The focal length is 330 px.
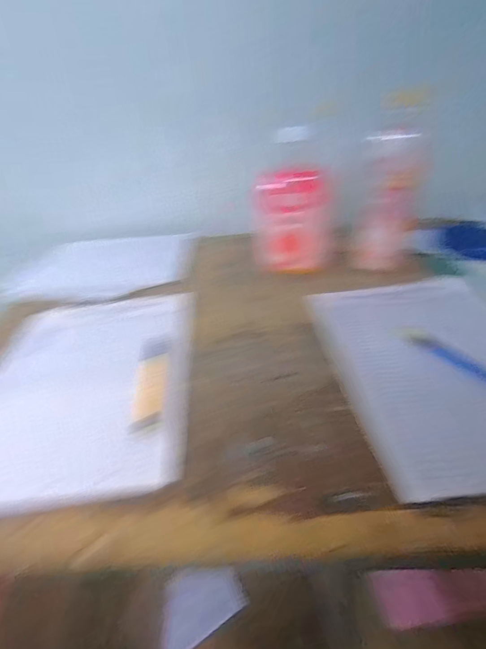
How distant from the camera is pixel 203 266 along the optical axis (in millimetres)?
543

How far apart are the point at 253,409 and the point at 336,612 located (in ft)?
2.04

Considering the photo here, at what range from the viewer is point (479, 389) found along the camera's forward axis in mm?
311

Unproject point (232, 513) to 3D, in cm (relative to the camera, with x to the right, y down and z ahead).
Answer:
(-0.8, 13.6, 23.7)

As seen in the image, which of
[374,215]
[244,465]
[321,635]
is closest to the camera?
[244,465]

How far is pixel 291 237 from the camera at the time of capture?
48.9 cm

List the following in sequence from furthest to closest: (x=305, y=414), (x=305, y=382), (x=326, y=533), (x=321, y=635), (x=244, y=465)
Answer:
(x=321, y=635)
(x=305, y=382)
(x=305, y=414)
(x=244, y=465)
(x=326, y=533)

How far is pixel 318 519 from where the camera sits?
23.0cm

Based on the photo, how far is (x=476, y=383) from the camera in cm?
31.3

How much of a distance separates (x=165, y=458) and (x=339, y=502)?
0.453 ft

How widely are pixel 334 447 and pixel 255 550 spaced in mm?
95

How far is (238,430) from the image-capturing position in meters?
0.29

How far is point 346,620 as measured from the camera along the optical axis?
643mm

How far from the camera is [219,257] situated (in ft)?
1.77

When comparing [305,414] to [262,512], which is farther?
[305,414]

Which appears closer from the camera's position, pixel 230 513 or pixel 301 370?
pixel 230 513

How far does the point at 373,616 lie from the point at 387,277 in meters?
0.66

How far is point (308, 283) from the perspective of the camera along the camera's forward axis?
0.51 metres

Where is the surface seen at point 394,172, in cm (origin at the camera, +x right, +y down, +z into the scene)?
(20.7, -20.7, 45.0)

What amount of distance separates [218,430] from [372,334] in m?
0.23

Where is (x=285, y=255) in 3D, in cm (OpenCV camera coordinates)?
(6.5, -10.5, 50.3)

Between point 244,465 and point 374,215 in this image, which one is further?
point 374,215

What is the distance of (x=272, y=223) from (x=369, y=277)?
0.17 m
